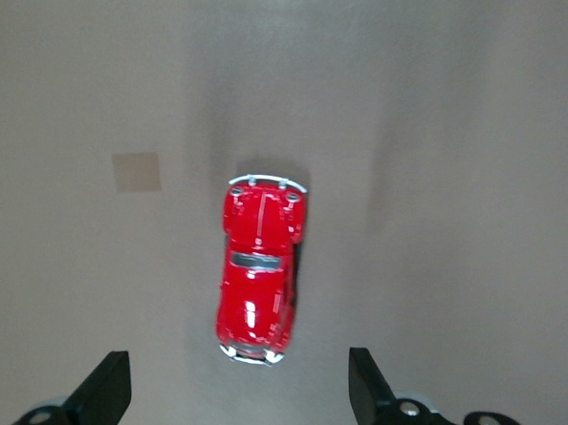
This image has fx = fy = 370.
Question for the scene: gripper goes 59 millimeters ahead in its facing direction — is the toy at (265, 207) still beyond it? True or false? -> false
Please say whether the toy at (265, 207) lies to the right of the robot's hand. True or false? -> true
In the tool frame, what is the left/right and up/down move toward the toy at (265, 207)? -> right by 10 millimeters / up by 64 millimeters
